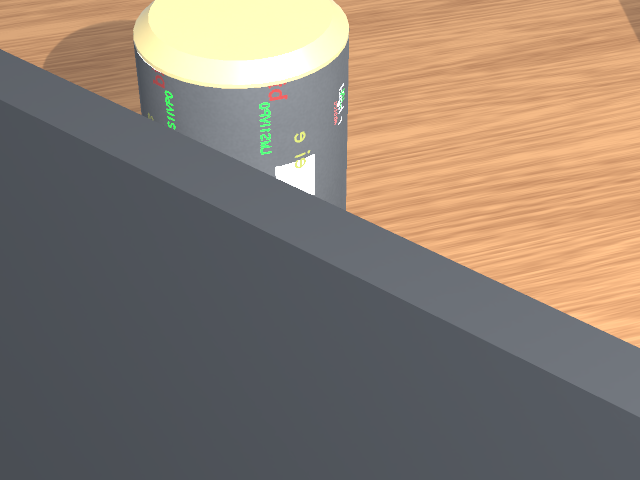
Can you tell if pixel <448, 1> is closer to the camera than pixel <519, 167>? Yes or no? no
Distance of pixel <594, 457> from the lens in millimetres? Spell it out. one hundred fifty-four millimetres
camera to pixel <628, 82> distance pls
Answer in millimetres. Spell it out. five hundred twenty-three millimetres
